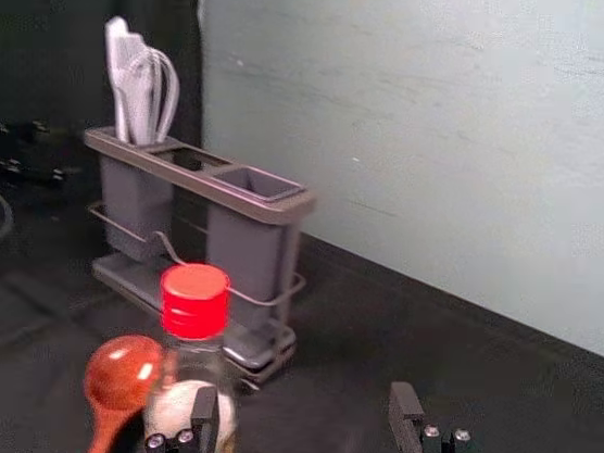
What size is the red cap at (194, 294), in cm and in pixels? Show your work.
Real size ~ 3.3 cm
Endpoints: (194, 264), (194, 339)
Size in pixels = 339 - 264 = 75 px
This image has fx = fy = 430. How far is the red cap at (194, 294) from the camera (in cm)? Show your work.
Depth = focal length * real size / size in pixels = 430 * 3.3 / 75 = 18.9 cm
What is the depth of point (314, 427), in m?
0.345
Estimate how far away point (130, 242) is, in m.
0.430
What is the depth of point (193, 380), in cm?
19.0
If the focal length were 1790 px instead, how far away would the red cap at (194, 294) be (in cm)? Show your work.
Depth = focal length * real size / size in pixels = 1790 * 3.3 / 75 = 78.8 cm
